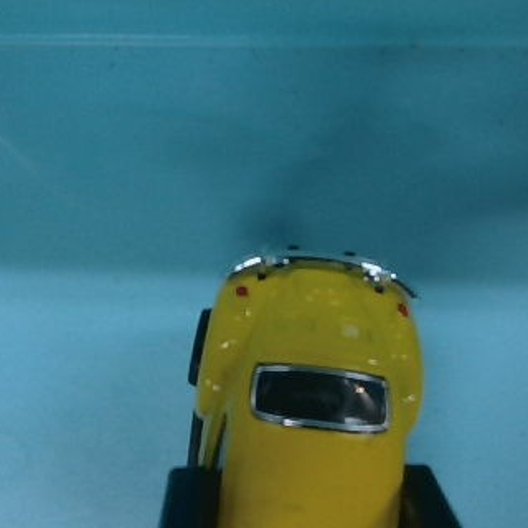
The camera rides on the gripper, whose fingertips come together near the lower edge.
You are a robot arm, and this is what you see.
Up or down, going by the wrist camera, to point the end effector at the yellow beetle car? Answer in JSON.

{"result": "up"}

